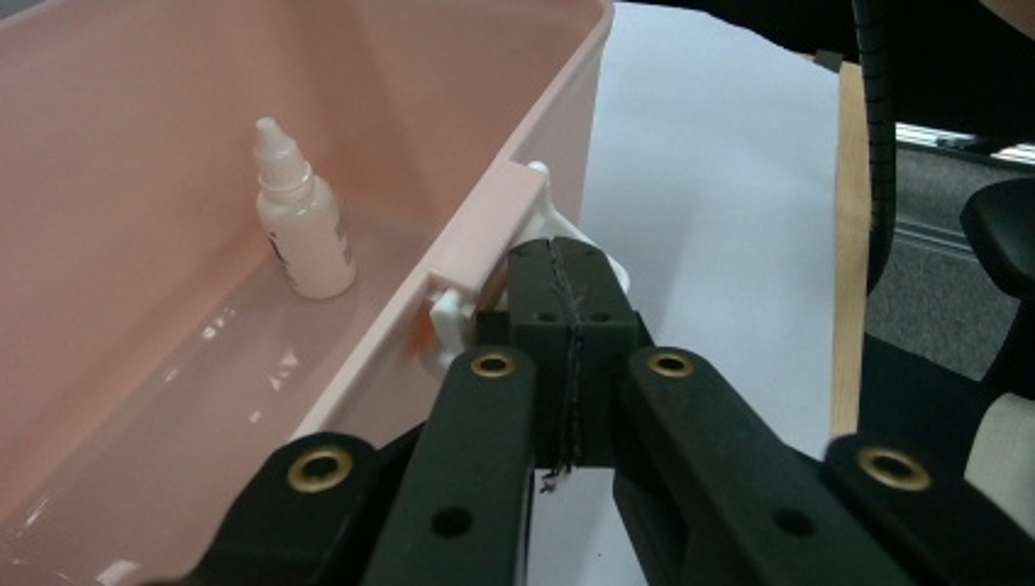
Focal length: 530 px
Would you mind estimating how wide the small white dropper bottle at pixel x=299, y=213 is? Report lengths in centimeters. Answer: It measures about 3.0 cm.
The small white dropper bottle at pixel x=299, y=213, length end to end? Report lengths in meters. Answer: That's around 0.080 m.
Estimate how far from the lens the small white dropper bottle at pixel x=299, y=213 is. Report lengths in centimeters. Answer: About 21.1 cm from the camera.
